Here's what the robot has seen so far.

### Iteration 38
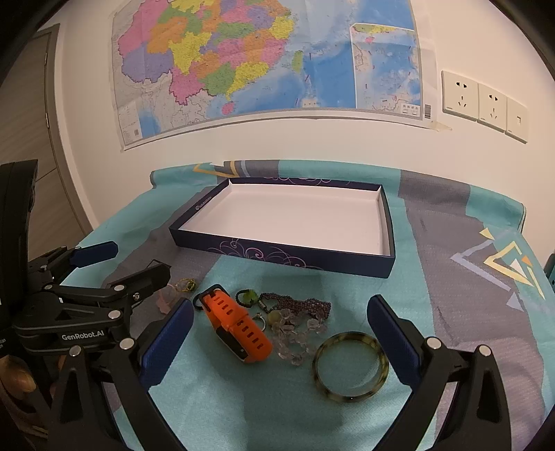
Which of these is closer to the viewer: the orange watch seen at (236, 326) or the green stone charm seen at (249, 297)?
the orange watch

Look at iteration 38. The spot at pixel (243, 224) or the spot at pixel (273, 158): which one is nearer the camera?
the spot at pixel (243, 224)


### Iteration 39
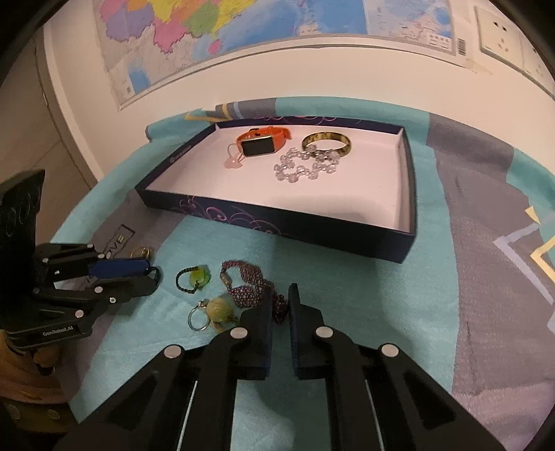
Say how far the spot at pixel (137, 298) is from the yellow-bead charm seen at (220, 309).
90 millimetres

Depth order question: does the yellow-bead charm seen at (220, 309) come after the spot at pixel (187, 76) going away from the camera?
no

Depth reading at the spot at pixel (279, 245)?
160 millimetres

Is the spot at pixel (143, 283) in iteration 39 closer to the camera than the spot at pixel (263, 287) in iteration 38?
yes

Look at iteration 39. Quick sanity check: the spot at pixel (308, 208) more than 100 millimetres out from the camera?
yes

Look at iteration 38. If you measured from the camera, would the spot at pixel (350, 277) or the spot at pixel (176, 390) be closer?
the spot at pixel (176, 390)

